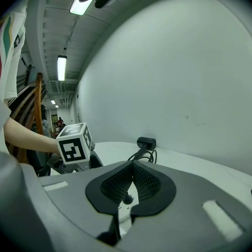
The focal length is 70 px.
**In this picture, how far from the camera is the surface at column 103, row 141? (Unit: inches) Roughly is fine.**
It's 46 in away.

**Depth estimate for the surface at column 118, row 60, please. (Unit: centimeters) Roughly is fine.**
It's roughly 60 cm from the lens.

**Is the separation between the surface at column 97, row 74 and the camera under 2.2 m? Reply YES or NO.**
YES

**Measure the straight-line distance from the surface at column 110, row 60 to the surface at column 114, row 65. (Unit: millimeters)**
Just about 144 mm.

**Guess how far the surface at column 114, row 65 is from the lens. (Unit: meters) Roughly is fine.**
Roughly 0.66 m.

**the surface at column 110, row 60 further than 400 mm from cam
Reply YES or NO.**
YES

